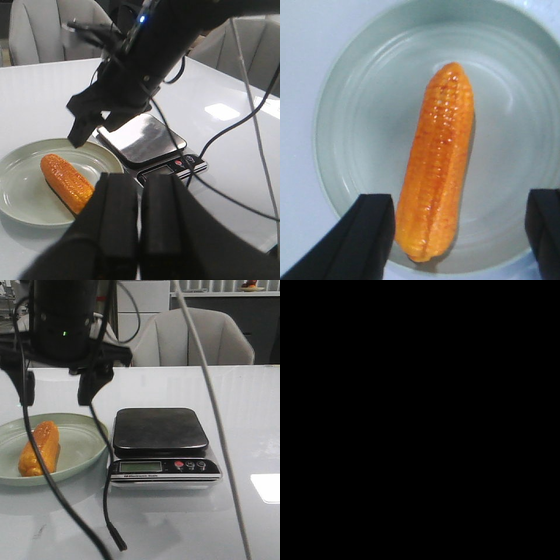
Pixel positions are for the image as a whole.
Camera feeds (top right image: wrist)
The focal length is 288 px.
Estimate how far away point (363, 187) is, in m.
0.23
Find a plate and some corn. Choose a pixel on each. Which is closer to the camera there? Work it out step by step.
Plate: pixel (519, 117), depth ≈ 21.9 cm
Corn: pixel (438, 170), depth ≈ 18.9 cm
Compare the depths: 18.9 < 21.9
Closer to the camera: corn
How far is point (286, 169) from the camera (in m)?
0.25
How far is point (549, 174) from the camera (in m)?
0.21
